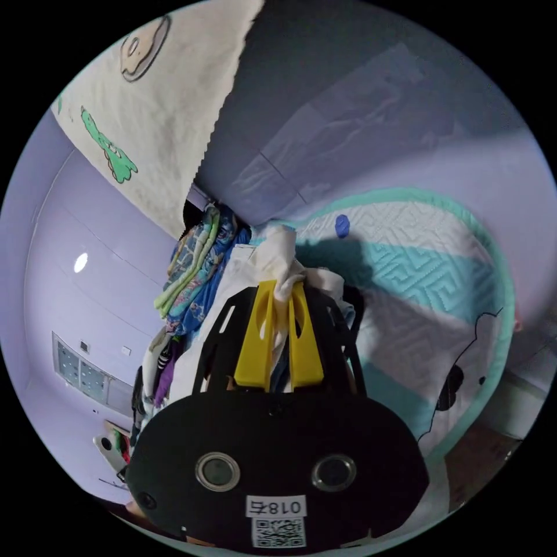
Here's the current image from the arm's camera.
the depth at the point at x=249, y=349? A rough figure will do. Reply in plain English.
=> I'd estimate 7 cm.
Work out how far the point at x=302, y=236 is from the camera's viewpoint. A rough figure will do. Reply in plain English.
=> Approximately 30 cm.
Depth-wise, the point at x=340, y=271 or the point at x=212, y=353: which comes first? Reply in plain English.
=> Looks like the point at x=212, y=353.
